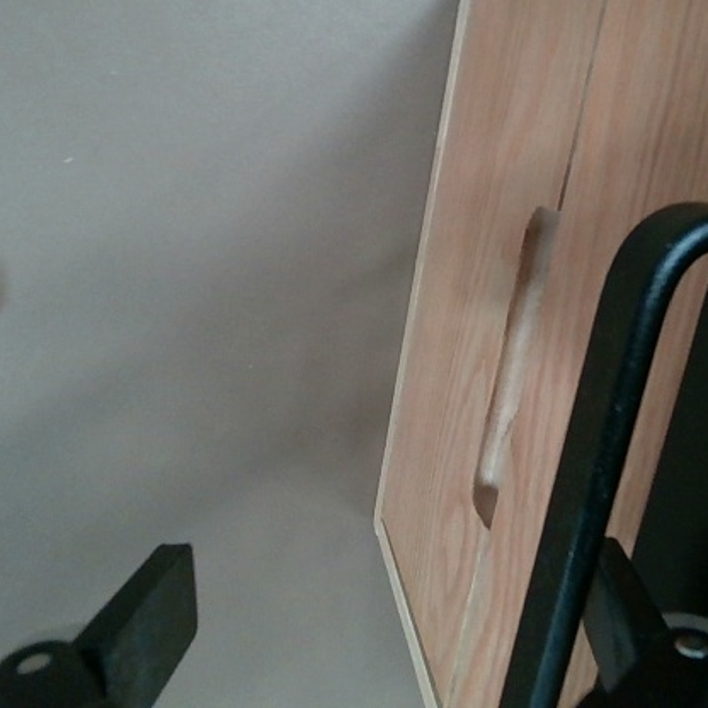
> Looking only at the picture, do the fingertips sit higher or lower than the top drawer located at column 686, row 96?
lower
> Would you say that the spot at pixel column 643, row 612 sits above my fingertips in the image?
no
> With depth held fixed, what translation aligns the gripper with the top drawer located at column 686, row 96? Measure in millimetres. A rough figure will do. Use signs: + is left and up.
(-74, 103)
